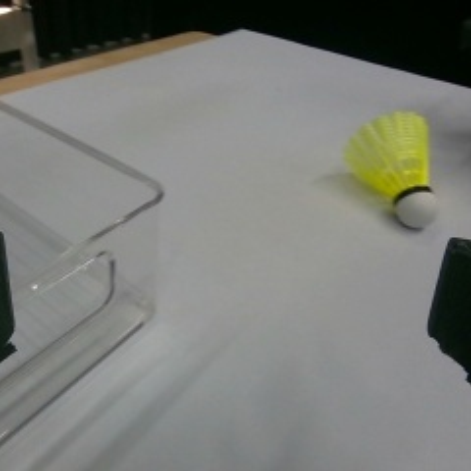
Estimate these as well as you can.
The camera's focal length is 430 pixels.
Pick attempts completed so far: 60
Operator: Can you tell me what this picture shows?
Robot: A bright yellow shuttlecock with a white tip lies on a white surface near a clear plastic container, with the dark jaws of a gripper at the left and right edges.
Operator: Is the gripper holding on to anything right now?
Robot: No, the gripper's jaws are open and not holding anything.
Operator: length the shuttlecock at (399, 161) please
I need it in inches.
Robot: I make the shuttlecock at (399, 161) about 3.0 in.
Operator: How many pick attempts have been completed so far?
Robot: 60 pick attempts
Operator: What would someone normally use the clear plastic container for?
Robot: It is normally used for holding or storing small items.
